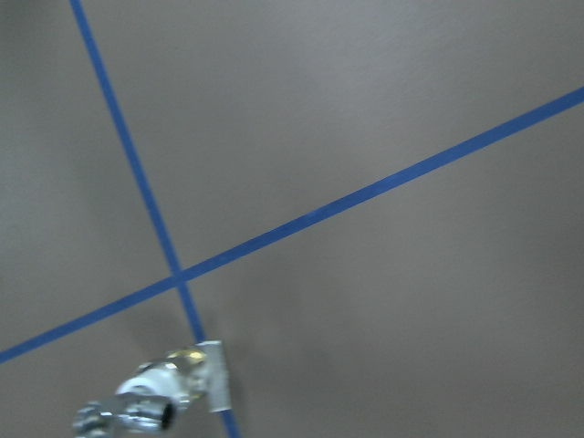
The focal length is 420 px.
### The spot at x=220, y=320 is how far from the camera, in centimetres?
34.8 cm

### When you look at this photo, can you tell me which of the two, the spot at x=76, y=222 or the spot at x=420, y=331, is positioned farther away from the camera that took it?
the spot at x=76, y=222

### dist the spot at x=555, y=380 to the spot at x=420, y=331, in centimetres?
9.6 cm

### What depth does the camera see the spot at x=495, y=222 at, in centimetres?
30.7 cm

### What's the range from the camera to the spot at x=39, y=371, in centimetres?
38.1 cm

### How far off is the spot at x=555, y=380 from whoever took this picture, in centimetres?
29.4 cm

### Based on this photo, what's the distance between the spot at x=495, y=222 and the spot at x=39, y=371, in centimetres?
40.9 cm

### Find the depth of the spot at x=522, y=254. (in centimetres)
30.2 cm

